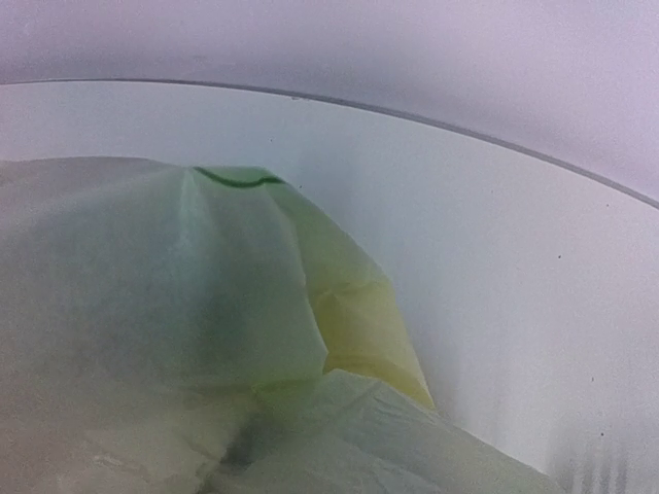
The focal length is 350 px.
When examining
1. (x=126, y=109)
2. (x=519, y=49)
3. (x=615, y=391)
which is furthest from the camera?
(x=126, y=109)

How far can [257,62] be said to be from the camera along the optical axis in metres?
0.260

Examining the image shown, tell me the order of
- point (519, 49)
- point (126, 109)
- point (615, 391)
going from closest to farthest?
point (615, 391) < point (519, 49) < point (126, 109)

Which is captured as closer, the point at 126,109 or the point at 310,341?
the point at 310,341

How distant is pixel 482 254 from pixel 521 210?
54 mm

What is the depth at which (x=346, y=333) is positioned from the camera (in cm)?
17.2

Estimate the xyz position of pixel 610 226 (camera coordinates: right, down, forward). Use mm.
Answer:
(226, -16, 214)

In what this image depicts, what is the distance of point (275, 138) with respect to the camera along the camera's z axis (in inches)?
9.18

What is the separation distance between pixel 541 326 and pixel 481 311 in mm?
41

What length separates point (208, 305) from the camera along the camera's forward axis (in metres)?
0.182

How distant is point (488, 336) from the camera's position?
170 millimetres

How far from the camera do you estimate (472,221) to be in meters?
0.207

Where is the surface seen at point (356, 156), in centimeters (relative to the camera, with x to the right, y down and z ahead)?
(2.3, -6.0, 22.8)

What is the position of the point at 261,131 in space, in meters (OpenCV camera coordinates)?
(-0.043, -0.082, 0.237)

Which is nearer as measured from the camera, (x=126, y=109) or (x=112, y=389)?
(x=112, y=389)

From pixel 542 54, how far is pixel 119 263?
1.023 feet

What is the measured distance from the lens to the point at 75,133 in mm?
235

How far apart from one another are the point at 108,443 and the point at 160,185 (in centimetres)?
15.7

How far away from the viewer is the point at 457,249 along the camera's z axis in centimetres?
19.6

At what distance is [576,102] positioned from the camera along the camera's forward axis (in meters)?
0.212

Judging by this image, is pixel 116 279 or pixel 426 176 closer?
pixel 116 279

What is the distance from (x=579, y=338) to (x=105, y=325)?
275 millimetres

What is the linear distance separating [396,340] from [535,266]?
0.344ft
